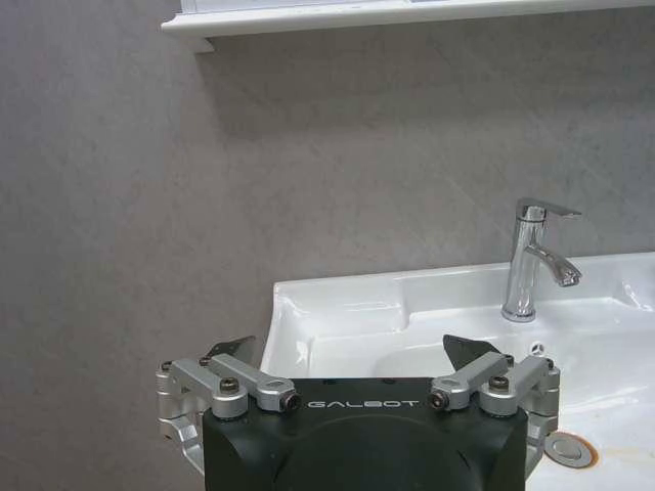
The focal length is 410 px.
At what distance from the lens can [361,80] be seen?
59.7 centimetres

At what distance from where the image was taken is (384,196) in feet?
2.136

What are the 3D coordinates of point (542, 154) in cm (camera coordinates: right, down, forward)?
(34.5, -15.7, 64.1)

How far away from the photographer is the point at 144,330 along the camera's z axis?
71.4 centimetres

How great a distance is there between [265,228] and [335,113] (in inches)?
8.39

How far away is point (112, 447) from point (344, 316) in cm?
55.2

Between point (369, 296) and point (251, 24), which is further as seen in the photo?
point (369, 296)

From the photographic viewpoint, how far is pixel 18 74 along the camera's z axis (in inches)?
23.08

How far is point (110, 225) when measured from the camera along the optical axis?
65.6 cm

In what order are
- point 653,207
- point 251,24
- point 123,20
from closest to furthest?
point 251,24 < point 123,20 < point 653,207

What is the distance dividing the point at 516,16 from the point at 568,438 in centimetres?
61.0

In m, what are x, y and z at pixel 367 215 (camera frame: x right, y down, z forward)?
(0.065, -0.061, 0.659)

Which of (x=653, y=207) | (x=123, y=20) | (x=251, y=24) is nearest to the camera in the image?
(x=251, y=24)

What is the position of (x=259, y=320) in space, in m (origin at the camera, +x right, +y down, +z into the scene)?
(-0.122, 0.121, 0.712)

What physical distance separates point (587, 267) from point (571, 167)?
0.564ft

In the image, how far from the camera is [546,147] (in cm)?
63.7

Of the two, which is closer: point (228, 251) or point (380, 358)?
point (380, 358)

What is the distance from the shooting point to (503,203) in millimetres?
662

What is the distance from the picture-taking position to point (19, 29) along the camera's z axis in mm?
569

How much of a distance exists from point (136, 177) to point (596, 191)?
0.751 m

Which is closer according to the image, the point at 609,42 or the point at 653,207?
the point at 609,42

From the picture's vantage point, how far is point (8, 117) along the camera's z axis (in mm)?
603

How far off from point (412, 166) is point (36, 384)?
0.783 m
